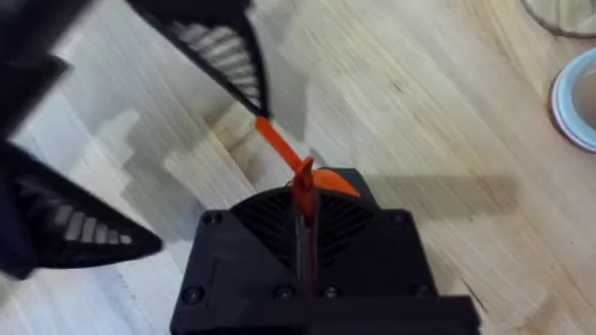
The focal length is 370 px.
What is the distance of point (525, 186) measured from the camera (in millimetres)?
283

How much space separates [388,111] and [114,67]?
24.6 cm

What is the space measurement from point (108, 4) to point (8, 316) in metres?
0.292

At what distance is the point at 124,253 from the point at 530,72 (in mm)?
318

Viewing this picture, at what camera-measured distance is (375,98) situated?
30.2 centimetres

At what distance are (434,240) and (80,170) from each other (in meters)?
0.308

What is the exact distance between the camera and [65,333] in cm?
31.9

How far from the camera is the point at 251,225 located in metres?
0.173

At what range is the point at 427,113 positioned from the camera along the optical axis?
296 millimetres

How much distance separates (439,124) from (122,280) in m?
0.296

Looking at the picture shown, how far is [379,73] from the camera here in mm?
303

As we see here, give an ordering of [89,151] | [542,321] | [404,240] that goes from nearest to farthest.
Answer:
1. [404,240]
2. [542,321]
3. [89,151]

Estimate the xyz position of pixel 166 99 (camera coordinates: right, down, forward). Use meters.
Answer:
(-0.116, -0.060, 0.324)

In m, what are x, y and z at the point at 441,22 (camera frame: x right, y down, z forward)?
(0.119, -0.120, 0.300)

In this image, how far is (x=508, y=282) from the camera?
0.279m

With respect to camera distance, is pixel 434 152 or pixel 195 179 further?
pixel 195 179

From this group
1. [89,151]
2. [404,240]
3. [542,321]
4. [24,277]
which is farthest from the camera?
[89,151]

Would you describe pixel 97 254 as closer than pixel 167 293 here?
Yes

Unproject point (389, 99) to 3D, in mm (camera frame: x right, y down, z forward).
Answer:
(76, -56, 300)

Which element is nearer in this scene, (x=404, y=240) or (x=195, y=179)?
(x=404, y=240)

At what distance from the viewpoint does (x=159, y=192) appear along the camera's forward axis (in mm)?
318

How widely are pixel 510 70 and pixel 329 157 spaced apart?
161 mm

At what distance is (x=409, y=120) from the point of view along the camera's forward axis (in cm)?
29.7
